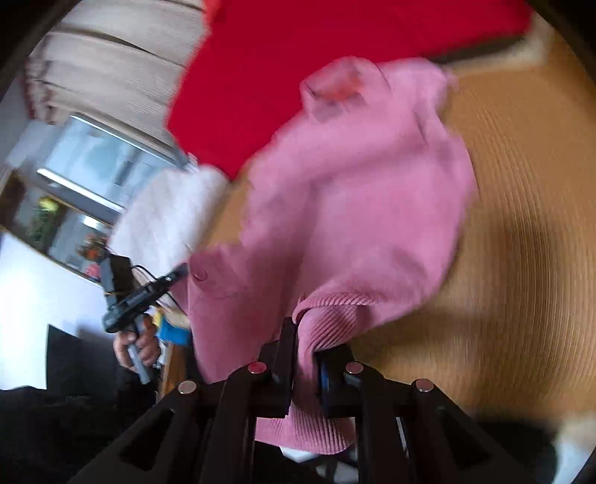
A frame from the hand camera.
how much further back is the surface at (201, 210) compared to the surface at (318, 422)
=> about 73.8 cm
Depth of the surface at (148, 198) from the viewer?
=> about 90.6 cm
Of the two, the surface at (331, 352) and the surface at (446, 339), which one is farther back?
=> the surface at (446, 339)
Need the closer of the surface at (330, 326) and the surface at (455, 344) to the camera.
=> the surface at (330, 326)
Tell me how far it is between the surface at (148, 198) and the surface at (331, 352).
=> about 115.3 cm
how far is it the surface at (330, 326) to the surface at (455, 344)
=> about 14.3 cm
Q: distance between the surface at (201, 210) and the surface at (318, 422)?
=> about 86.9 cm
